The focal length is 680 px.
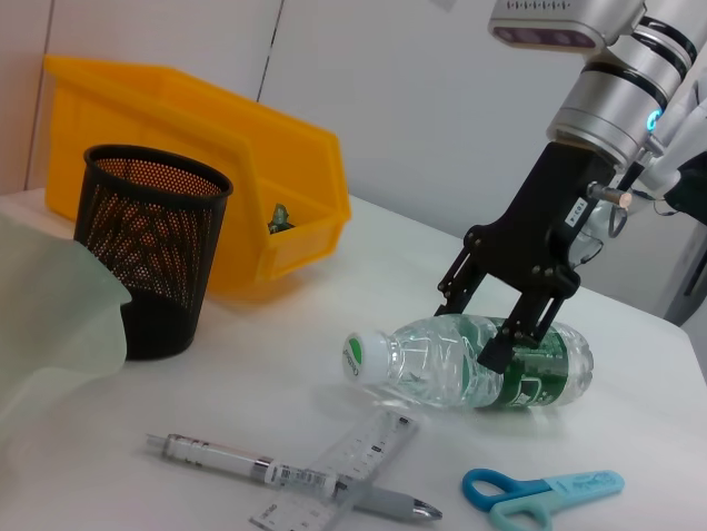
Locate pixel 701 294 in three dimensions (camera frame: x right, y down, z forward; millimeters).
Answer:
(1065, 89, 2103)

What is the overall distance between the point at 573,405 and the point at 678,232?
79.81 inches

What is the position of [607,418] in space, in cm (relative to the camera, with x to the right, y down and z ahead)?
(19.1, 11.5, 51.6)

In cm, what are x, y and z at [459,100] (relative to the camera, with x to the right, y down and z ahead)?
(13.5, -21.0, 86.9)

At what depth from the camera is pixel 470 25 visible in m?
0.84

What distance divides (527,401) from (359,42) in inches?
22.96

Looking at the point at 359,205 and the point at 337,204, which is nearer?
the point at 337,204

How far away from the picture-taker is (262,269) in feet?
1.57

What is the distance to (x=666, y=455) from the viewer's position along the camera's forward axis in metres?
0.49

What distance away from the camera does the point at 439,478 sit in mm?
379

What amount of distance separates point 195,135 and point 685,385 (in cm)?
48.7

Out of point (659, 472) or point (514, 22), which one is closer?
point (514, 22)

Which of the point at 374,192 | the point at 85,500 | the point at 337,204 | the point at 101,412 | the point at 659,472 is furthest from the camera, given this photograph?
the point at 374,192

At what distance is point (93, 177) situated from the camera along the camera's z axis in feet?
1.18

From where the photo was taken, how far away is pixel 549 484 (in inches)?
15.37

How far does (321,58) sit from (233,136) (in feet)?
1.60

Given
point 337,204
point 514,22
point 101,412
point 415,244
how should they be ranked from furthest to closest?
point 415,244
point 337,204
point 514,22
point 101,412

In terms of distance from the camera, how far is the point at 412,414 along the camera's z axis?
1.426ft

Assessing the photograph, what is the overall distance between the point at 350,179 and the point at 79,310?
61.7cm

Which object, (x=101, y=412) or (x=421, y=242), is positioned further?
(x=421, y=242)

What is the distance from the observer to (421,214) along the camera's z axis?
3.032 ft

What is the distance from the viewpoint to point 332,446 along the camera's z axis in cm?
36.6

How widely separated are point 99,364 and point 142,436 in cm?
6.1
